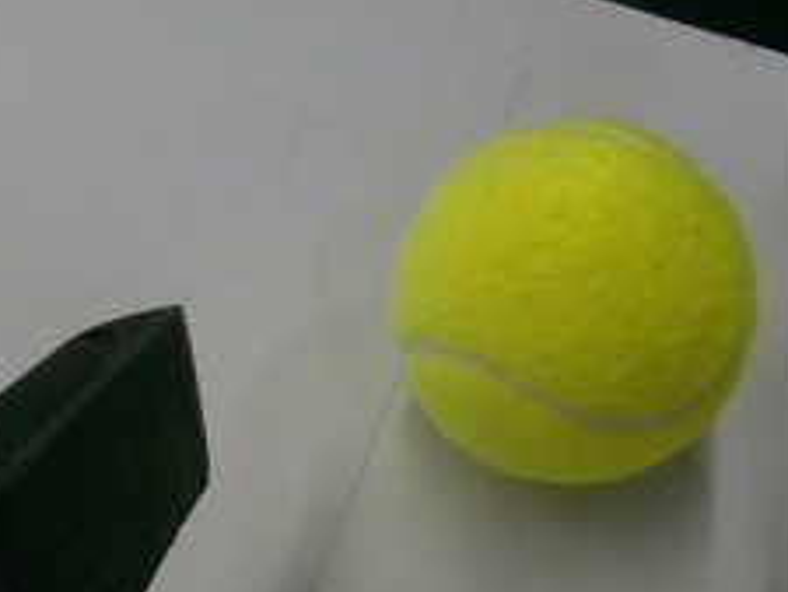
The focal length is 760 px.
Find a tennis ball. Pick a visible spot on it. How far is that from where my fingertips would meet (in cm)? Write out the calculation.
Where the fingertips would meet: pixel (523, 377), depth ≈ 10.8 cm
Tennis ball: pixel (576, 288), depth ≈ 11.4 cm
Forward = object depth - fingertip depth = 11.4 - 10.8 = 0.6 cm
Right of the fingertips ≈ 0.8 cm
Down from the fingertips ≈ -1.3 cm
Straight-line distance = sqrt(forward^2 + right^2 + down^2) = sqrt(0.6^2 + 0.8^2 + (-1.3)^2) = 1.6 cm
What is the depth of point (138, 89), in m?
0.21
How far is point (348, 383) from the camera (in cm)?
16.7
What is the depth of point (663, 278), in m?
0.12
